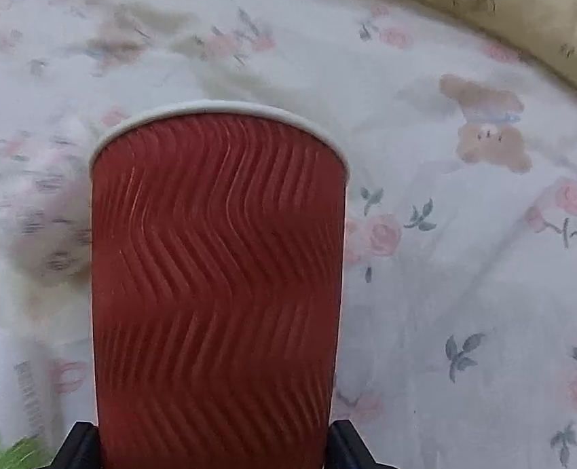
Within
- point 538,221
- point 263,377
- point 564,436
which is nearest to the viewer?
point 263,377

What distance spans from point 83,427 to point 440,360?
0.138 metres

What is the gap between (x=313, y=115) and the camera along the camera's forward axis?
22.1 centimetres

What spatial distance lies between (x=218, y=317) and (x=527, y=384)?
0.460 ft

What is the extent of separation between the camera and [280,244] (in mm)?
97

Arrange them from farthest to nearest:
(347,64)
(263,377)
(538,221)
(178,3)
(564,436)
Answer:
1. (178,3)
2. (347,64)
3. (538,221)
4. (564,436)
5. (263,377)

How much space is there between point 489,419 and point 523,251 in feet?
0.253

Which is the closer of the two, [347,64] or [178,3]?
[347,64]

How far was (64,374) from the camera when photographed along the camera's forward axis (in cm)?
17.7

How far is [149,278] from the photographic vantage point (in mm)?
92

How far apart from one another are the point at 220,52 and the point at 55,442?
0.241 metres

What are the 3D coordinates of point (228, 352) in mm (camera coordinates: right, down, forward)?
(-13, 26, 88)

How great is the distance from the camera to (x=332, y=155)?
0.114m

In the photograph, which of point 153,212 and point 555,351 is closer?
point 153,212

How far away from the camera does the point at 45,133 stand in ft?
0.836

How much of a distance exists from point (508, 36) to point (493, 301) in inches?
6.93

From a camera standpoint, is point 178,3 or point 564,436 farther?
point 178,3

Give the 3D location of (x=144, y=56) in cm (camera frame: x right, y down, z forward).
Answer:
(-9.6, -13.4, 27.4)

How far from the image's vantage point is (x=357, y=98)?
22.1 cm

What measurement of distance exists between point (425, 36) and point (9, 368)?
0.291 m

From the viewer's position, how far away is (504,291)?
0.555 ft

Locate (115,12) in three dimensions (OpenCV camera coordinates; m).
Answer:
(-0.134, -0.199, 0.302)

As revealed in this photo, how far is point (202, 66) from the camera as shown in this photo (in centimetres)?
25.2
